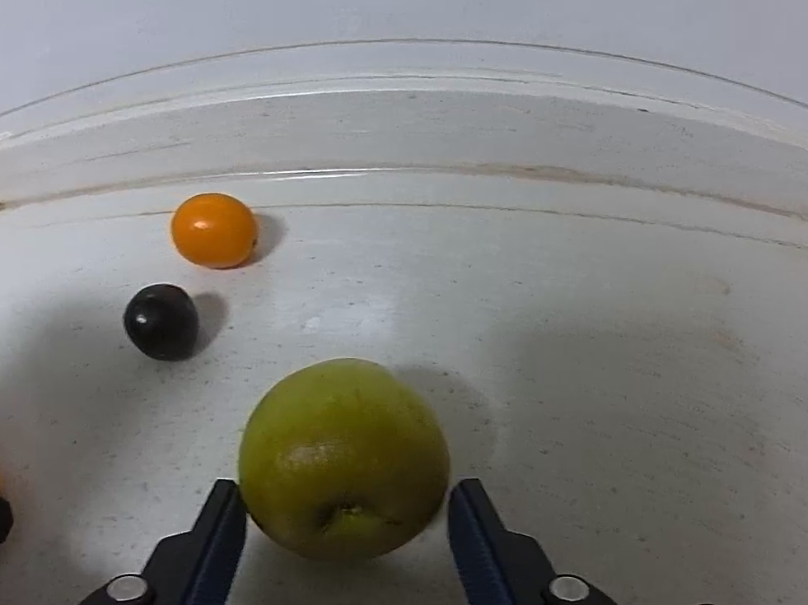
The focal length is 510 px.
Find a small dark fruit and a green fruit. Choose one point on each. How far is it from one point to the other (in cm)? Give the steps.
Small dark fruit: at (163, 314), depth ≈ 16.2 cm
Green fruit: at (341, 455), depth ≈ 9.7 cm
Gap across the image ≈ 6.9 cm
Depth gap = 16.2 - 9.7 = 6.5 cm
Distance = sqrt(gap across the image^2 + depth gap^2) = sqrt(6.9^2 + 6.5^2) = 9.5 cm
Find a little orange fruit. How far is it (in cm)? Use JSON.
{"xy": [213, 228], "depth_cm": 18.5}
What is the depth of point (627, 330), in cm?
16.2
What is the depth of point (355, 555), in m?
0.11
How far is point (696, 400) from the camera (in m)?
0.14
